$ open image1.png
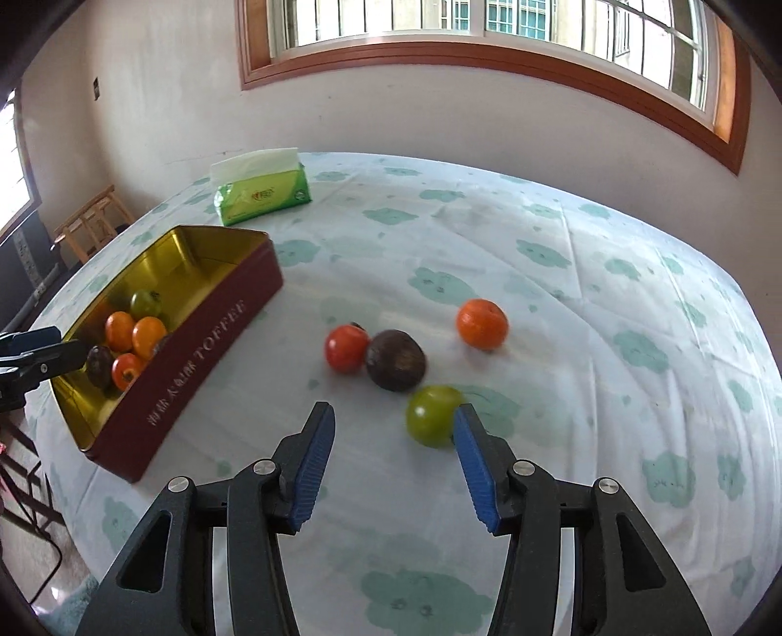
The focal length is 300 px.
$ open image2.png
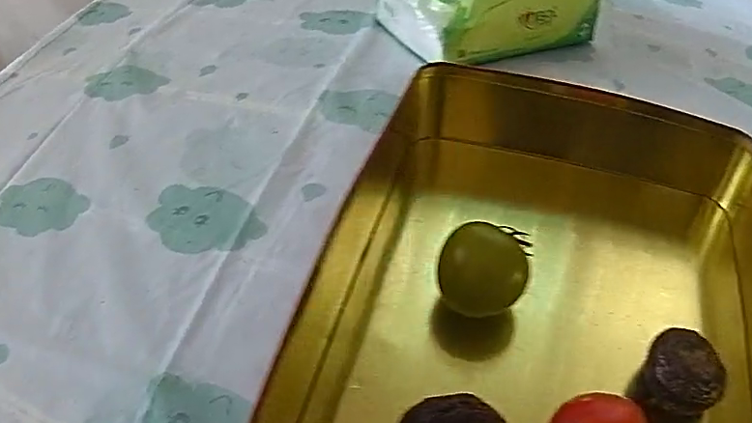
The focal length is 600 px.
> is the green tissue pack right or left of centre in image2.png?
Right.
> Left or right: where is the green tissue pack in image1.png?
Left.
